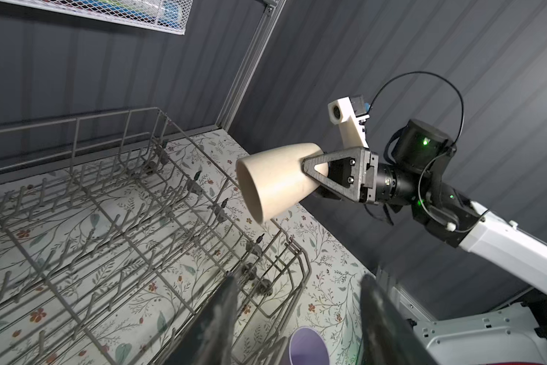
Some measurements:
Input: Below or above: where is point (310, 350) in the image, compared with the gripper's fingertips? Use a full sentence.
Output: In the image, point (310, 350) is below the gripper's fingertips.
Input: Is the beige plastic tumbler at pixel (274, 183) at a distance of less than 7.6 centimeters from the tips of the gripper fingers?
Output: No
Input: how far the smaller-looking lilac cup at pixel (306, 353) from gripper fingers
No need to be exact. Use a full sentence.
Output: Distance from the claw tips to the smaller-looking lilac cup at pixel (306, 353) is estimated at 44 centimeters.
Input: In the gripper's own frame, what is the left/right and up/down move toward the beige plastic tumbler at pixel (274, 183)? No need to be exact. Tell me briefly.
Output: Shift 2 centimeters to the left and 7 centimeters down.
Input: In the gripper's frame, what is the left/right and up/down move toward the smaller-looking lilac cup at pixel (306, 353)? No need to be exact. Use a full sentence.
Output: The gripper should go 2 centimeters to the right and 40 centimeters down.
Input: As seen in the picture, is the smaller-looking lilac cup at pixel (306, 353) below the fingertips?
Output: Yes.
